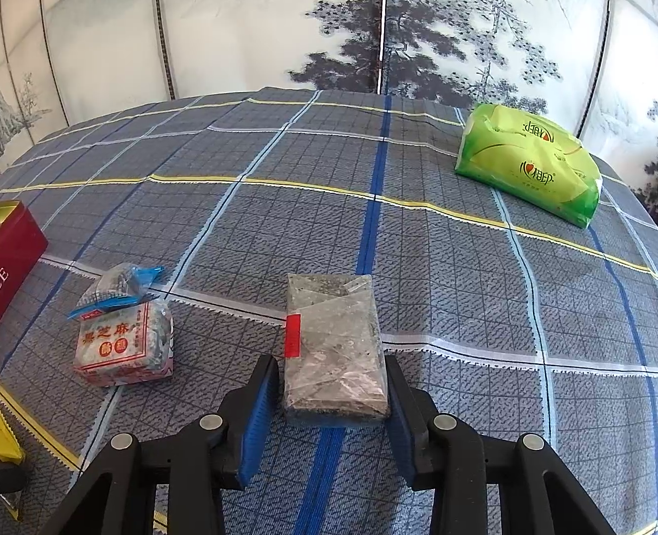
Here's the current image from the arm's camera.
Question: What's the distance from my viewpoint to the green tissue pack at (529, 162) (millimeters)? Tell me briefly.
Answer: 197 mm.

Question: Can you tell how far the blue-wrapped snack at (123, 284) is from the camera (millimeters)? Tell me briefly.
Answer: 119 mm or so.

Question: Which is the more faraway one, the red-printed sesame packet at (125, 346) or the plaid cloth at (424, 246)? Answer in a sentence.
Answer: The plaid cloth is deeper.

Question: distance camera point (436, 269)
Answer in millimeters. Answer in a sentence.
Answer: It's roughly 166 mm from the lens.

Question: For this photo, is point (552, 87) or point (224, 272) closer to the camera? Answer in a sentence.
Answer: The nearer one is point (224, 272).

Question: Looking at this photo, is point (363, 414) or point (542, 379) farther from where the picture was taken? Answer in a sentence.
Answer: Point (542, 379) is the more distant one.

